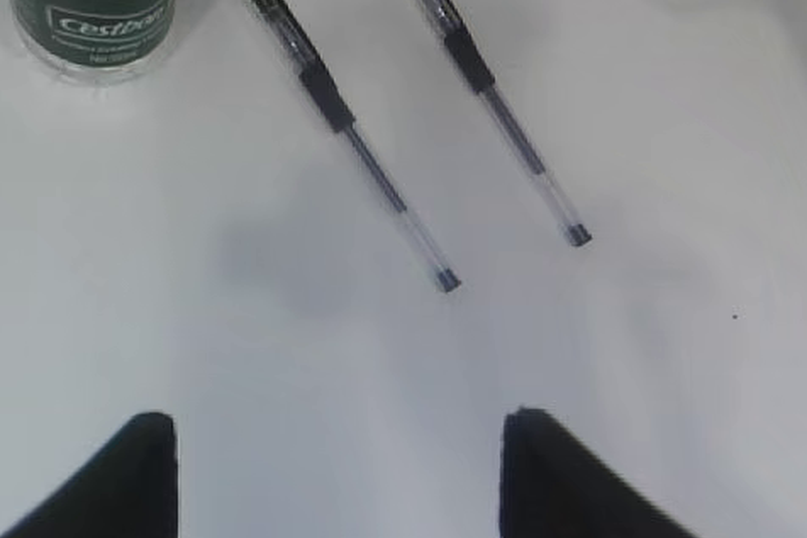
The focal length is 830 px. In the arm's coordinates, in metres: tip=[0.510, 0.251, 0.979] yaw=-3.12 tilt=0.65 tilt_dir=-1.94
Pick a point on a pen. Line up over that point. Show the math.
Pen: at (270, 7)
Going straight down, the gripper lands at: (181, 455)
Error right in the image: about 0.028 m
Error up in the image: about 0.185 m
Image right, in the arm's axes = (cos(yaw), sin(yaw)) = (cos(-3.12), sin(-3.12)) = (-1.000, -0.022)
Image up, in the arm's axes = (-sin(yaw), cos(yaw)) = (0.022, -1.000)
Move = error right * image right + error up * image up = 0.028 * (-1.000, -0.022) + 0.185 * (0.022, -1.000) = (-0.024, -0.186) m
Target = tip + move = (0.510, 0.251) + (-0.024, -0.186) = (0.486, 0.065) m
Distance to move = sqrt((-0.024)^2 + (-0.186)^2) = 0.188 m
Lined up already (within 0.02 m)? 0.188 >= 0.02, so no
